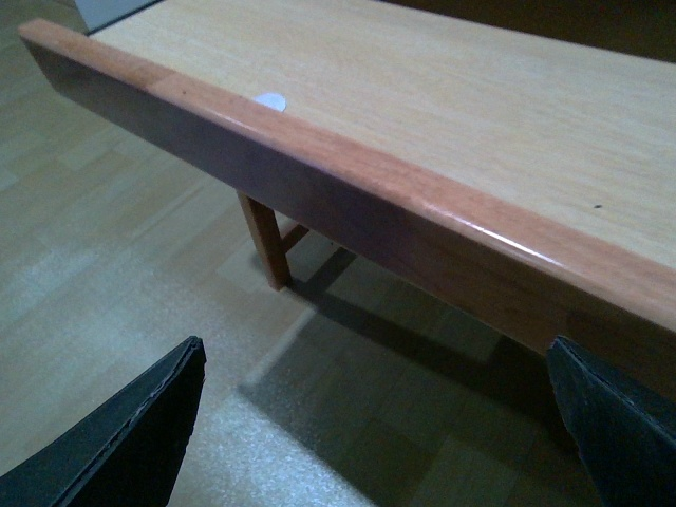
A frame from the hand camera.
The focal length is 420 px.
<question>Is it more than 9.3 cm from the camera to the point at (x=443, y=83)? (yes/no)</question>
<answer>Yes</answer>
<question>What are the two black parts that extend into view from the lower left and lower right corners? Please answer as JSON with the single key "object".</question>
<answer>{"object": "gripper fingers"}</answer>
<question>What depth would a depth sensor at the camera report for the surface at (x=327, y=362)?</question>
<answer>86.1 cm</answer>
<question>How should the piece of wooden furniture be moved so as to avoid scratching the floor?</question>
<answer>It should be lifted with support at both ends rather than dragged.</answer>
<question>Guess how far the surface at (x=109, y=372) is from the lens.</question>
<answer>87.1 cm</answer>
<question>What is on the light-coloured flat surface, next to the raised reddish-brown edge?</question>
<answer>A small white round item</answer>
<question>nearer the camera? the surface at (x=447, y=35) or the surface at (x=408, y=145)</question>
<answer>The surface at (x=408, y=145)</answer>
